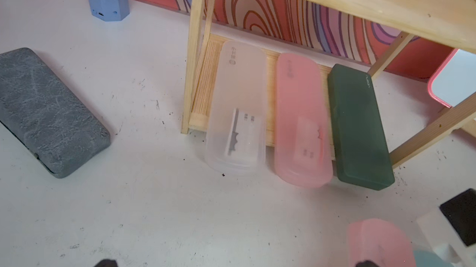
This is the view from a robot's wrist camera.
the dark green case at 364,165 major axis length = 20 centimetres.
the grey pouch camera depth = 28 centimetres.
